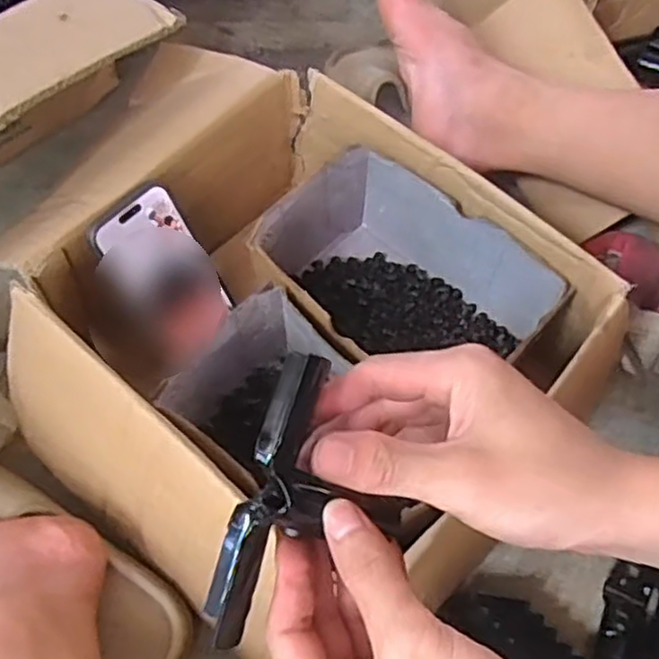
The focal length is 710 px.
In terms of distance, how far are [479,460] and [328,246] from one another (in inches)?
15.92

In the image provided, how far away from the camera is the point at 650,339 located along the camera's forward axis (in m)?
0.606

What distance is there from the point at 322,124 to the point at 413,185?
4.09 inches

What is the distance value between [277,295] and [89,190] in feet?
0.534

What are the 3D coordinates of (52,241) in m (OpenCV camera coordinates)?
(-0.191, -0.060, 0.489)

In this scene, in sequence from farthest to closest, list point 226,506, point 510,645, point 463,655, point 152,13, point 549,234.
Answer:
point 152,13
point 549,234
point 510,645
point 226,506
point 463,655

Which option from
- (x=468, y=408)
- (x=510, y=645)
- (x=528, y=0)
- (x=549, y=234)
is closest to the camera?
(x=468, y=408)

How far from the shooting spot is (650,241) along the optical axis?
0.659 metres

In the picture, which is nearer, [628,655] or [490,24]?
[628,655]

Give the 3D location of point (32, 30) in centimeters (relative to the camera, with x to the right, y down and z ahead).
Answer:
(-23.9, -24.2, 57.3)

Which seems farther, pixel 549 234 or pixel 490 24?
pixel 490 24

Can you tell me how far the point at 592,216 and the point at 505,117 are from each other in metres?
0.130

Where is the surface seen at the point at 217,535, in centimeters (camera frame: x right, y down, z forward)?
(-6.7, 12.4, 42.5)

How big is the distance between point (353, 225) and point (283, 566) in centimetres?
40.7

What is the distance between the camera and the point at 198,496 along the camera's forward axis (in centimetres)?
42.4

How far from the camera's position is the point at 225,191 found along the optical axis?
2.011 ft

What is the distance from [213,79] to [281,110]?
6.2cm

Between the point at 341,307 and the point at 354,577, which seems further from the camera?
the point at 341,307

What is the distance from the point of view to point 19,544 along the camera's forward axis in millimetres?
423

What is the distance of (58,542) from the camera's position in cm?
43.3

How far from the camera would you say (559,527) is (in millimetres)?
274

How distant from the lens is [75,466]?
0.501 metres

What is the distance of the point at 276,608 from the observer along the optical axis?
0.960 feet
